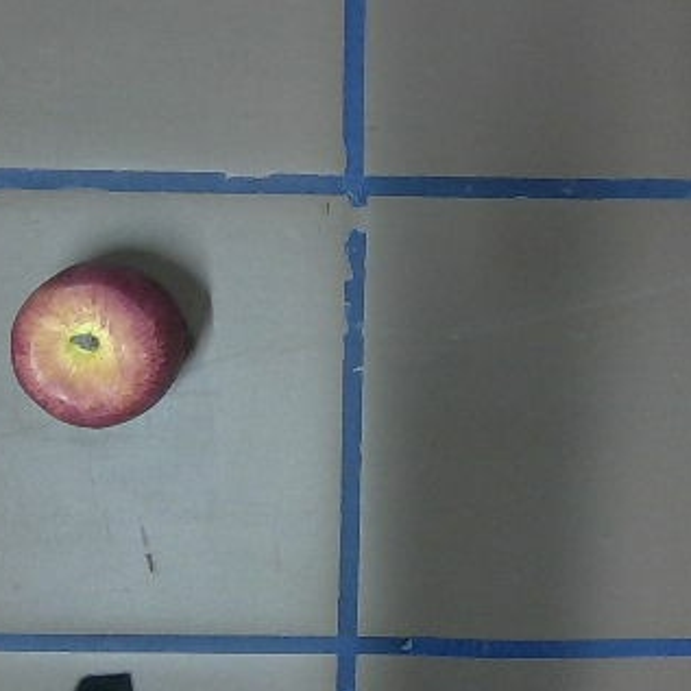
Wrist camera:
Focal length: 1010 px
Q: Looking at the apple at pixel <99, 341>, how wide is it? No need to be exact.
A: Approximately 8 cm.
